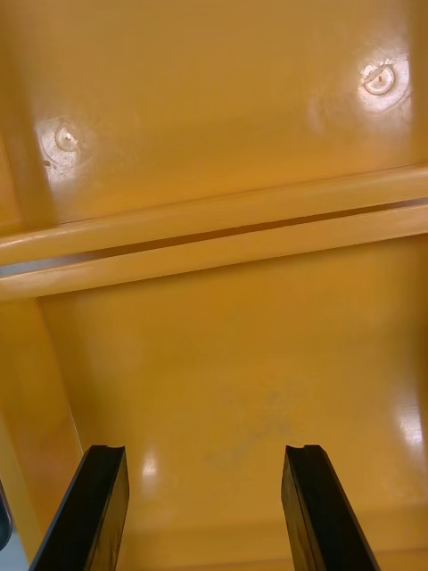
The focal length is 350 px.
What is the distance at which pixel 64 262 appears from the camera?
0.635 ft

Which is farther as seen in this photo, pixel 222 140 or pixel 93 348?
pixel 93 348

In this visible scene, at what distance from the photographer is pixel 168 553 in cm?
30.5

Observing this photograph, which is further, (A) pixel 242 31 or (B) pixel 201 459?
(B) pixel 201 459

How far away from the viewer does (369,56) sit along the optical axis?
0.721ft

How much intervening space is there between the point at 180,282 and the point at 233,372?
3.13 inches

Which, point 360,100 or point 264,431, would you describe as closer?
point 360,100

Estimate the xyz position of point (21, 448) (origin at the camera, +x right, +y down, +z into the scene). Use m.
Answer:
(-0.118, 0.105, 0.224)

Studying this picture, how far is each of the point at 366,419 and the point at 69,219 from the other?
0.883 feet

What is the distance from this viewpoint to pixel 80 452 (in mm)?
290

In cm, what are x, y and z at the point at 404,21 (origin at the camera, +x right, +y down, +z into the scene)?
(12.2, -16.2, 21.5)

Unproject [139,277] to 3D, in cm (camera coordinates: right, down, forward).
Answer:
(-3.6, -0.4, 19.1)

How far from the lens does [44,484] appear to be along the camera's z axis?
239 millimetres

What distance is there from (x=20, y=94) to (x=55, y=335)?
17.2 centimetres

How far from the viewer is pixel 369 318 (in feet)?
0.83

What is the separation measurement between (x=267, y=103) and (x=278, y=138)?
0.02 m

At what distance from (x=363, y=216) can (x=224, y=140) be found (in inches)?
4.23

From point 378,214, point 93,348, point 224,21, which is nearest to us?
point 378,214

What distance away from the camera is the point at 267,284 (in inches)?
9.95

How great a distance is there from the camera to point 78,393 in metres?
0.28

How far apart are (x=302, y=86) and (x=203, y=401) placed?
0.23 metres

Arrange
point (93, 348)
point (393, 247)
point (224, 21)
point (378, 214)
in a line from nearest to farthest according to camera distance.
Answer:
point (378, 214) < point (224, 21) < point (393, 247) < point (93, 348)

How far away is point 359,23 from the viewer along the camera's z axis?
0.710 ft
